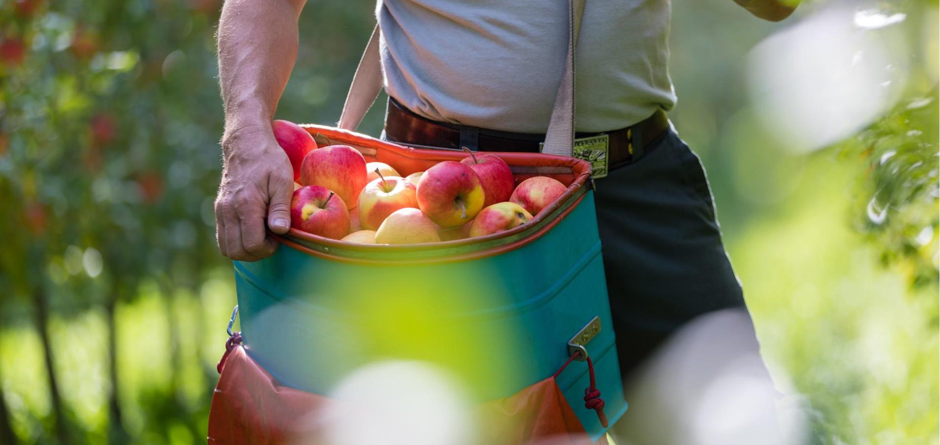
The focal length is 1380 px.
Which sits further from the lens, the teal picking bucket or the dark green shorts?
the dark green shorts
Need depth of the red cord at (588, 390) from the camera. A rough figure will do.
about 1.5 m
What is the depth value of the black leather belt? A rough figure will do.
about 1.6 m
